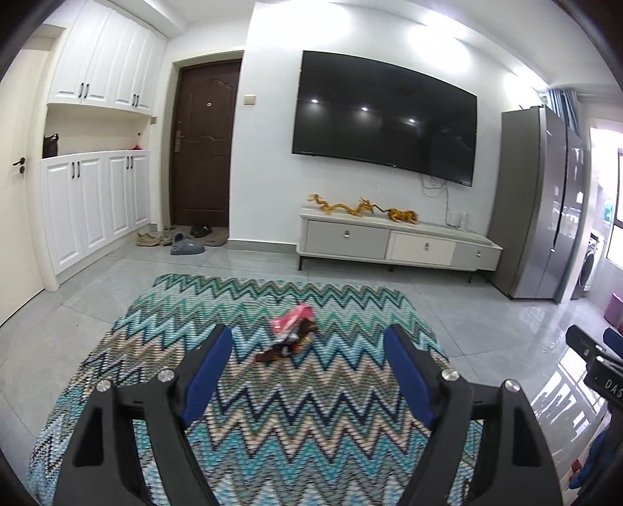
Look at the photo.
The spot at pixel (419, 232) sits 1.6 m from the camera.
Going straight from the spot at pixel (455, 334) to the spot at pixel (430, 304) covers 0.3 m.
Seen from the camera, the spot at pixel (455, 334) lies further off than the spot at pixel (144, 336) by about 0.8 m.
Looking through the camera, the spot at pixel (504, 183) is about 1.6 m away.
The distance of the spot at pixel (419, 232) from the spot at pixel (119, 334) is about 1.8 m.
The camera sees the spot at pixel (296, 227) at a depth of 1.9 m.
In this image, the depth of the spot at pixel (119, 334) is roughly 0.3 m.
The range from the camera to the spot at pixel (430, 304) is 1.4 m.
